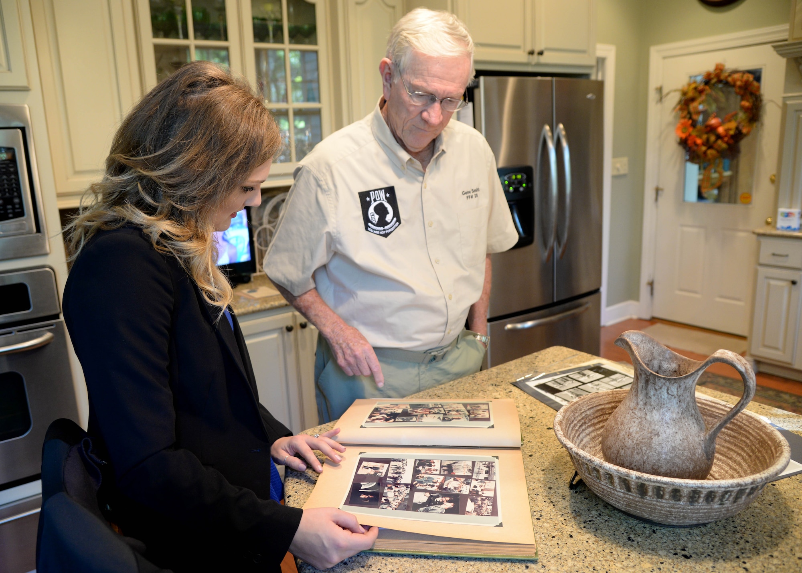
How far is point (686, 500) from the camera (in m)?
0.784
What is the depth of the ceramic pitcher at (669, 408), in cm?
78.3
